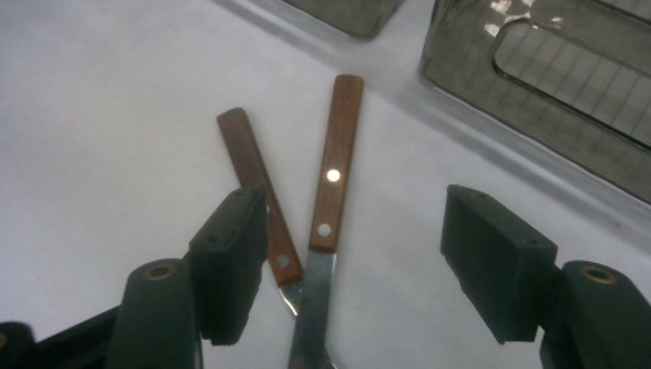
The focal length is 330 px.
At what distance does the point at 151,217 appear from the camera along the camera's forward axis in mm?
175

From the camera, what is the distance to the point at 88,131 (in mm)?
194

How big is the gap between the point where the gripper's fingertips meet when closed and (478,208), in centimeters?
4.1

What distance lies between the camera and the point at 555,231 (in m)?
0.159

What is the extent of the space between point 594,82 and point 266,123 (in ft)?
0.601

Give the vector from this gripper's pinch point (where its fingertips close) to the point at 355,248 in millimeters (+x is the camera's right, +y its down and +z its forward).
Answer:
(6, 24, 50)

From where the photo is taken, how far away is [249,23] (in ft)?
0.698

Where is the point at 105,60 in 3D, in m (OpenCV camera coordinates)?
(-0.140, -0.079, 0.211)

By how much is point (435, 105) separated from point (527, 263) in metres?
0.134

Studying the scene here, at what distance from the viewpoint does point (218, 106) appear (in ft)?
0.636

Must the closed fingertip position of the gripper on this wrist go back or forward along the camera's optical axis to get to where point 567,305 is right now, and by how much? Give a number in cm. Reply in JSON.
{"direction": "back", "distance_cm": 5.1}

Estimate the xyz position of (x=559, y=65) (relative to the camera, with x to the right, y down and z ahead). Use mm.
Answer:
(132, -67, 186)

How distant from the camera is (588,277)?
6.4cm

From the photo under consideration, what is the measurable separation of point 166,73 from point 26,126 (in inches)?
3.47

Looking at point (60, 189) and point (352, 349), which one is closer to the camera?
point (352, 349)

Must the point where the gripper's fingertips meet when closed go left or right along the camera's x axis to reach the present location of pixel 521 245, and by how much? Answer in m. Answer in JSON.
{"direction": "right", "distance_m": 0.031}

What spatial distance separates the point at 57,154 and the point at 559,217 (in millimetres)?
272

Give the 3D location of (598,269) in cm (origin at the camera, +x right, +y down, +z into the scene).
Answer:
(5.4, 1.7, 6.6)

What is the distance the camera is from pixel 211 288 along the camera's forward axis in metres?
0.068

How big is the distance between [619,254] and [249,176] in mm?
179

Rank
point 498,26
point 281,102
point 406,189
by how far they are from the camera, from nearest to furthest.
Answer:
1. point 498,26
2. point 406,189
3. point 281,102

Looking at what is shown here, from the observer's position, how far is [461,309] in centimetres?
15.1

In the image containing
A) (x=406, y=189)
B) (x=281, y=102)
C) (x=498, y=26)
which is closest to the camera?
(x=498, y=26)

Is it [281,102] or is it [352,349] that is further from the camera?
[281,102]

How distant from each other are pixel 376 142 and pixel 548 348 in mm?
128

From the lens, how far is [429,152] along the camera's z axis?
17.6 cm

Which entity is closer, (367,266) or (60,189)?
(367,266)
